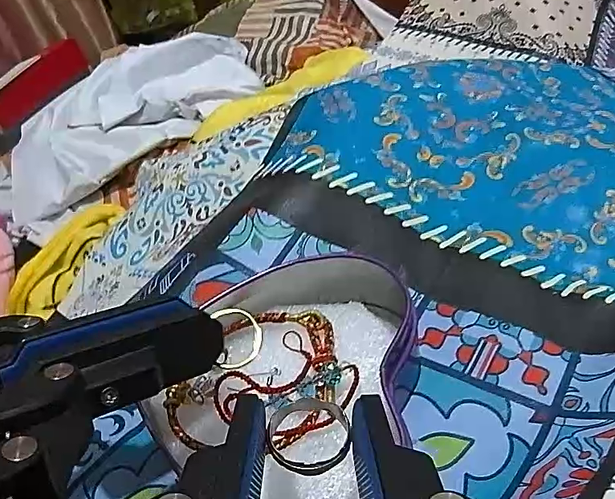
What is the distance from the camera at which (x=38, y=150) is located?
0.689 meters

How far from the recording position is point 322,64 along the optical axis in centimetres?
54.4

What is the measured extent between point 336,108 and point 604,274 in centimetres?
17.1

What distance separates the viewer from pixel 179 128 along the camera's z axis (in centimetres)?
65.3

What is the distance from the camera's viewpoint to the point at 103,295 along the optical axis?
28.8 cm

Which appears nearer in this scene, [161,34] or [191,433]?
[191,433]

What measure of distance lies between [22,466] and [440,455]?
13.0cm

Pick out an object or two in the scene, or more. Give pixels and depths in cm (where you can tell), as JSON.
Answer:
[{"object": "gold hoop", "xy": [240, 337]}, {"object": "tray", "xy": [401, 314], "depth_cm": 16.4}, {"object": "silver ring", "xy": [308, 438]}]

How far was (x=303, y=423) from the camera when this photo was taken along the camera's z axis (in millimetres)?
148

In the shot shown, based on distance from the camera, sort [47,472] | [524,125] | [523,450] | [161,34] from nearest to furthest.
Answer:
[47,472] → [523,450] → [524,125] → [161,34]

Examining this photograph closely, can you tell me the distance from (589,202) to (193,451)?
0.207m

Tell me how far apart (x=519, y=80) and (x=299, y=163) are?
0.172 metres

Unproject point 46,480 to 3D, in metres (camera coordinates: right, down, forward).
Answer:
(-0.045, 0.039, 0.070)

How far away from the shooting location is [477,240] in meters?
0.218

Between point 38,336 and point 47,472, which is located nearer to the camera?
point 47,472

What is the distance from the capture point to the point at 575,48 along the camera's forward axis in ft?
1.426

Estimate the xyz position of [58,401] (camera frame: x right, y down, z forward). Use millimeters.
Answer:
(-51, 30, 89)

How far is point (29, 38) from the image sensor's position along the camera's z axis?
141.1 cm
